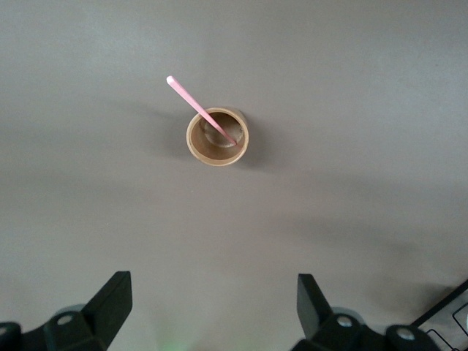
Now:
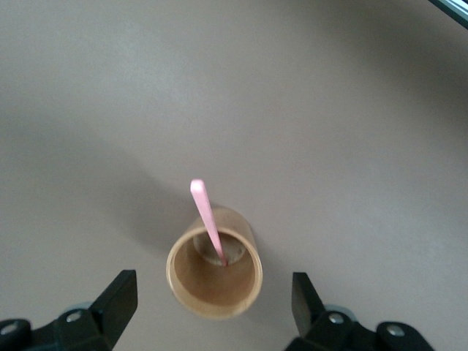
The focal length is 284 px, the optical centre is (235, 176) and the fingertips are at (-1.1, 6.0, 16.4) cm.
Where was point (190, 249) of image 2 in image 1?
[206, 142]
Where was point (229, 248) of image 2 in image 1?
[233, 132]
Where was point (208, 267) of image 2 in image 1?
[224, 149]
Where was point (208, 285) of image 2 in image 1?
[224, 155]
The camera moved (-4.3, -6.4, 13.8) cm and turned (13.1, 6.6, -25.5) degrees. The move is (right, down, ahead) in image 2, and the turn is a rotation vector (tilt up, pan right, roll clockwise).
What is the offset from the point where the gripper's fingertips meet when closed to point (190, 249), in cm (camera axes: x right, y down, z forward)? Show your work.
In image 1: (206, 142)
Lens distortion: small
Corrected for the turn = (206, 142) rotated by (-13.1, -6.6, 25.5) degrees = (177, 189)
Shift in y = 189 - 249 = -60 px
Pixels from centre = 189 - 176 = 13 px
Depth = (focal length × move down - pixels from centre × move ahead) / shift = (284 × (-6.4) - 13 × 13.8) / (-60) = (-1817.6 - 179.4) / (-60) = -1997 / (-60) = 33.3 cm
Right of the camera = (x - centre x) × depth / focal length = (190 - 235) × 33.3 / 284 = -5.3 cm
Down from the camera = (y - centre y) × depth / focal length = (249 - 176) × 33.3 / 284 = 8.6 cm
From the fingertips = (right, down, depth) - fingertips = (-5.3, 8.6, 33.3) - (-1.1, 6.0, 16.4) = (-4.2, 2.6, 16.9) cm
Between the fingers? no
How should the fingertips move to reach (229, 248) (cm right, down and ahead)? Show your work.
In image 1: (233, 132)
Lens distortion: small
Corrected for the turn = (233, 132) rotated by (-13.1, -6.6, 25.5) degrees = (206, 191)
Shift in y = 191 - 248 = -57 px
Pixels from centre = 191 - 176 = 15 px
Depth = (focal length × move down - pixels from centre × move ahead) / shift = (284 × (-6.4) - 15 × 13.8) / (-57) = (-1817.6 - 207) / (-57) = -2024.6 / (-57) = 35.5 cm
Right of the camera = (x - centre x) × depth / focal length = (229 - 235) × 35.5 / 284 = -0.8 cm
Down from the camera = (y - centre y) × depth / focal length = (248 - 176) × 35.5 / 284 = 9.0 cm
From the fingertips = (right, down, depth) - fingertips = (-0.8, 9.0, 35.5) - (-1.1, 6.0, 16.4) = (0.3, 3.0, 19.1) cm
Between the fingers? no
